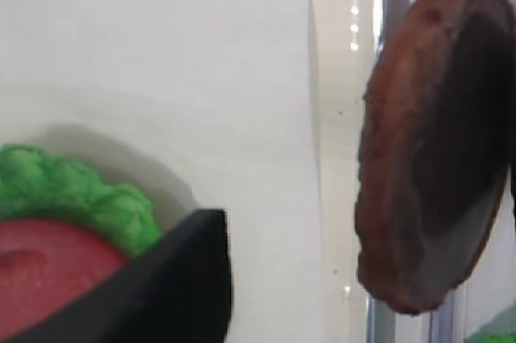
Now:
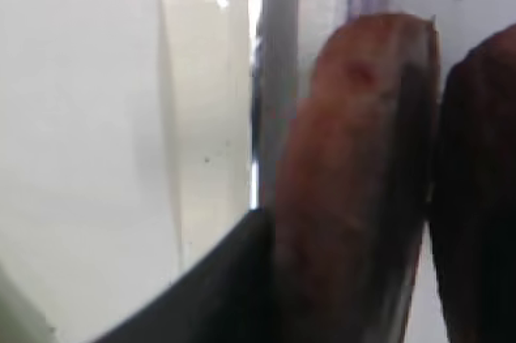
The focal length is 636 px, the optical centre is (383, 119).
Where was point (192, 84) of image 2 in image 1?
[331, 53]
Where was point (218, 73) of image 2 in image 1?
[350, 45]
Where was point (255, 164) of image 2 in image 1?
hidden
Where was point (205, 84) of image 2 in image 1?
[340, 53]
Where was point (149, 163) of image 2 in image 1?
[298, 115]
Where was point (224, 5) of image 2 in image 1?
out of view
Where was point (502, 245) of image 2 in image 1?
on the gripper
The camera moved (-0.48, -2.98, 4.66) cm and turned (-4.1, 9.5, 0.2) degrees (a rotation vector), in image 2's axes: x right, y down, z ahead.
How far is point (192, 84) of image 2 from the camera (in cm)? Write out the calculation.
Match in image 1: (331, 53)
Lens distortion: small
With the camera's turn undone = (331, 53) rotated by (4.1, -9.5, -0.2) degrees = (221, 4)
Disparity in y = 4 − 84 = -80 px
Pixels from centre = 4 − 119 = -115 px
Depth = (focal length × move down − pixels from centre × move ahead) ÷ disparity = (636 × (-2.98) − (-115) × 4.66) ÷ (-80) = (-1895.28 − (-535.9)) ÷ (-80) = -1359.38 ÷ (-80) = 17.0 cm
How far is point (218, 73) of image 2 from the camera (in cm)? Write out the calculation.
Match in image 1: (350, 45)
Lens distortion: small
With the camera's turn undone = (350, 45) rotated by (4.1, -9.5, -0.2) degrees = (241, -4)
Disparity in y = -4 − 73 = -77 px
Pixels from centre = -4 − 119 = -123 px
Depth = (focal length × move down − pixels from centre × move ahead) ÷ disparity = (636 × (-2.98) − (-123) × 4.66) ÷ (-77) = (-1895.28 − (-573.18)) ÷ (-77) = -1322.1 ÷ (-77) = 17.2 cm
